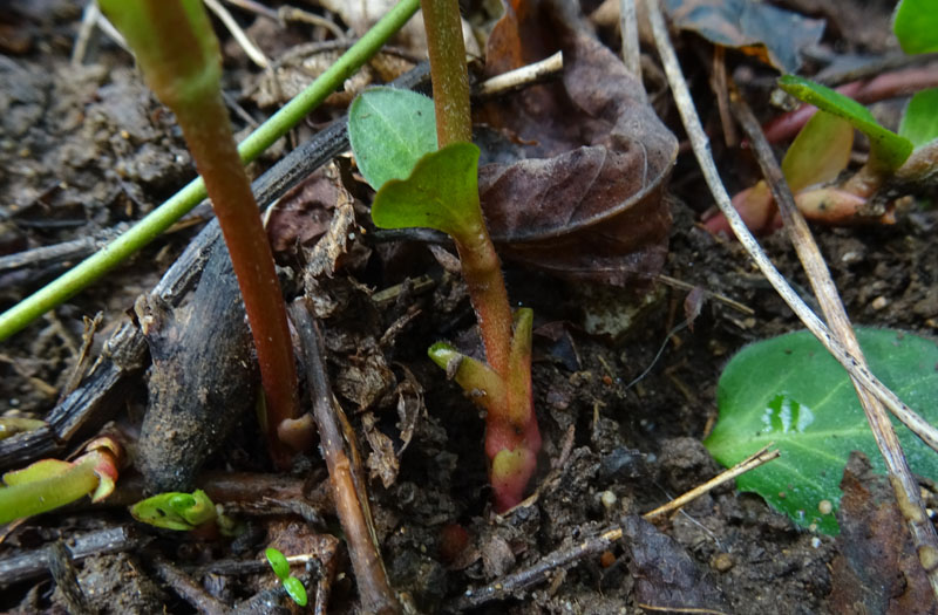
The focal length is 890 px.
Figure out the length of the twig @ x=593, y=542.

Maybe 3.9 centimetres.

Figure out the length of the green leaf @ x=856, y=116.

Maybe 1.8 centimetres.

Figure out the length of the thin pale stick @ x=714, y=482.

Maybe 1.7 centimetres.

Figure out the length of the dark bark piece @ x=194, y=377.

Maybe 2.8 centimetres.

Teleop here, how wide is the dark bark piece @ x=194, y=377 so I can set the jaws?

That'd be about 1.2 centimetres.

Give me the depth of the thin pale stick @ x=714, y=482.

10.3 centimetres.

